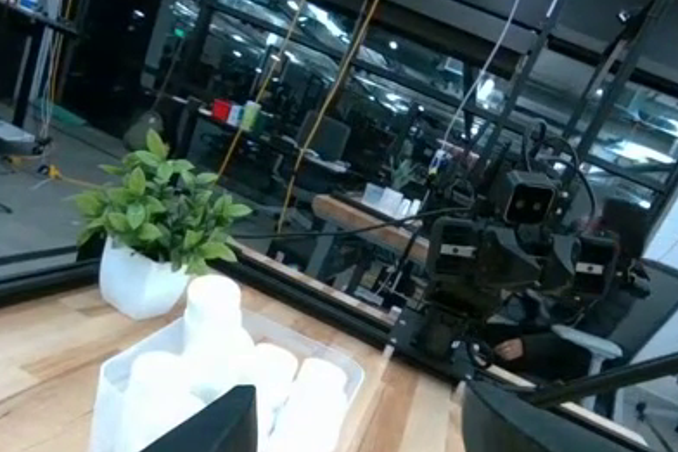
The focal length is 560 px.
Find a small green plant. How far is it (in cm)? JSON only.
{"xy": [163, 213], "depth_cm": 50.0}
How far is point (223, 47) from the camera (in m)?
4.176
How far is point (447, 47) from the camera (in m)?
3.575
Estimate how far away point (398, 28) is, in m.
3.670
